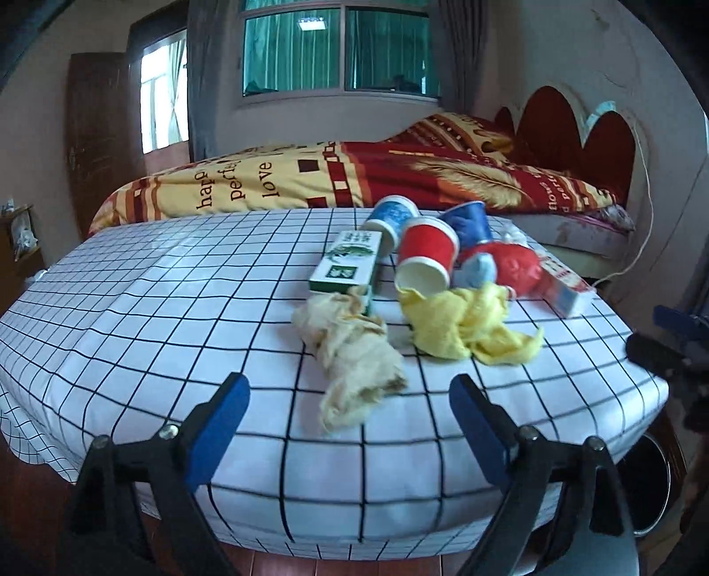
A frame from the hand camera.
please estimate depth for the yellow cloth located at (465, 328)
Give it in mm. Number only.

181

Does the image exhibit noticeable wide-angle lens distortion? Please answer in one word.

Yes

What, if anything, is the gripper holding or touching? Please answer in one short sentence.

The gripper is not holding anything.

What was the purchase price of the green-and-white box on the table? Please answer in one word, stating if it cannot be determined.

Unknown

